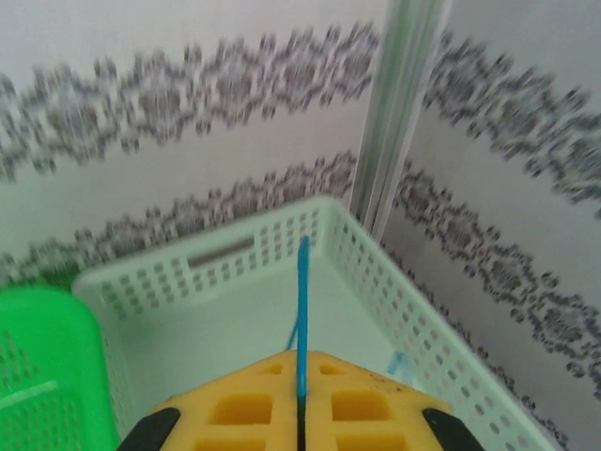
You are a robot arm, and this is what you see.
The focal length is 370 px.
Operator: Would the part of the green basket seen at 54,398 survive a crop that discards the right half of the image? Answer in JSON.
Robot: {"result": "yes"}
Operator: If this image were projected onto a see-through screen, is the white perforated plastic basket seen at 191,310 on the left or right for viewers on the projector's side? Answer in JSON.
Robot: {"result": "left"}
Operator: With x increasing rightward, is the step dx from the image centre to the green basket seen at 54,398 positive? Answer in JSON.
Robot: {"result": "no"}
